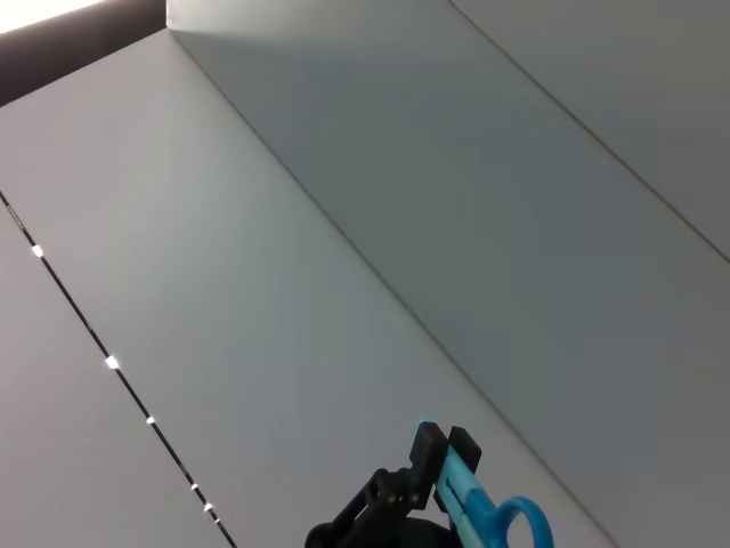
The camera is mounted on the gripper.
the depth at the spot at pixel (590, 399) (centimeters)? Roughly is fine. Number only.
73
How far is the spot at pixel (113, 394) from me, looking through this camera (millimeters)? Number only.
834
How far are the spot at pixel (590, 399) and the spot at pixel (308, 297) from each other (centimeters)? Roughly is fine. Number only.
39
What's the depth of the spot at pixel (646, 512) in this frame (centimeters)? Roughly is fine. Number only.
75
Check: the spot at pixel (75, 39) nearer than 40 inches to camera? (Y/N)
N.
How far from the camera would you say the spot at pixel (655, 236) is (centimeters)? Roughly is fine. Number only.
58
